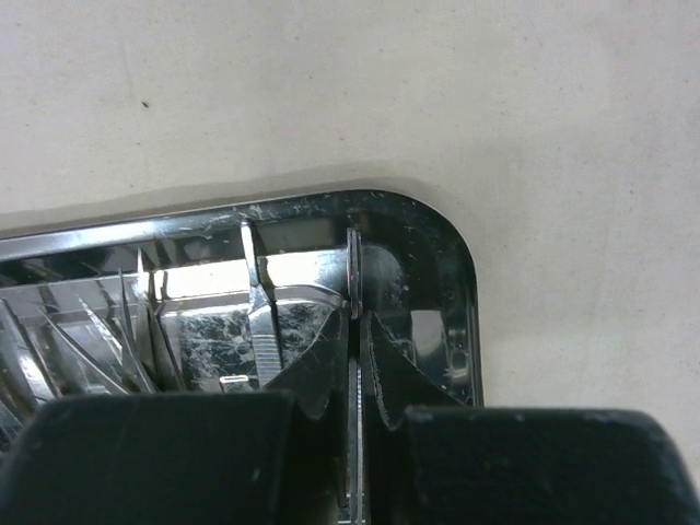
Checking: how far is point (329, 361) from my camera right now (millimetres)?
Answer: 97 millimetres
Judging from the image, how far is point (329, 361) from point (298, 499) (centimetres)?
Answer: 5.0 centimetres
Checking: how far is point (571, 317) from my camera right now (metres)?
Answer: 0.149 metres
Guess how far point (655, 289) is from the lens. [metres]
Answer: 0.143 metres
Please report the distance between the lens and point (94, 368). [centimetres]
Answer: 16.7 centimetres
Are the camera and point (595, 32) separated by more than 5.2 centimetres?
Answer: yes
